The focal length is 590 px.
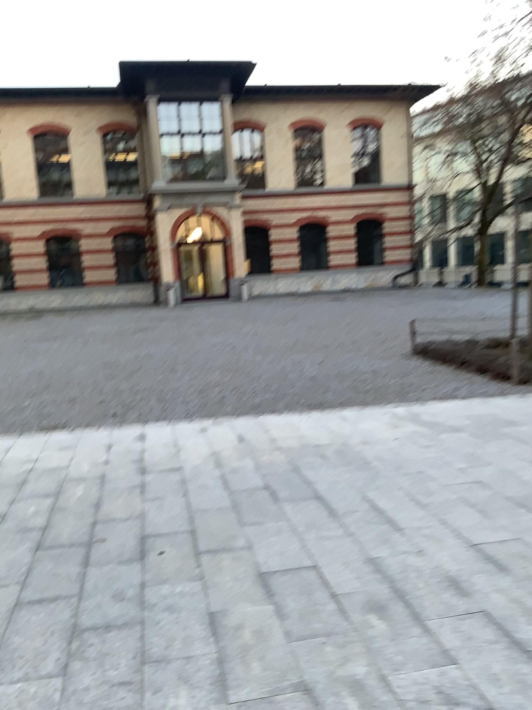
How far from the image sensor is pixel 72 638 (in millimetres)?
2496

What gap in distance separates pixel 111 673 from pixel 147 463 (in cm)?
254

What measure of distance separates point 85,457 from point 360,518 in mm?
2486

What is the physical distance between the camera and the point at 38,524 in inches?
146

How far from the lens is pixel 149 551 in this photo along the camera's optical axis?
3240mm

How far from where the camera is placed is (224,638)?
2.47 m

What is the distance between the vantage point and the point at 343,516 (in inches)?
143

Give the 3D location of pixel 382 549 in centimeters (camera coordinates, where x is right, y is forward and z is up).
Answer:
(63, 319, -109)

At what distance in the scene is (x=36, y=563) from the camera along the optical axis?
126 inches

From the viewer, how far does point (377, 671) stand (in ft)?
7.34

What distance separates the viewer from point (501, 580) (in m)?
2.85

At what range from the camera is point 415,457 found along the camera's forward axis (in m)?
4.73

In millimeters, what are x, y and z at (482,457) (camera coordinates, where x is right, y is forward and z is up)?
(1714, 4660, -870)

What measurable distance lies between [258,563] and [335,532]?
56cm

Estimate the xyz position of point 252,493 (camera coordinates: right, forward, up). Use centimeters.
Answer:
(-9, 405, -100)

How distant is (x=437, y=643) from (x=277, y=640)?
651mm
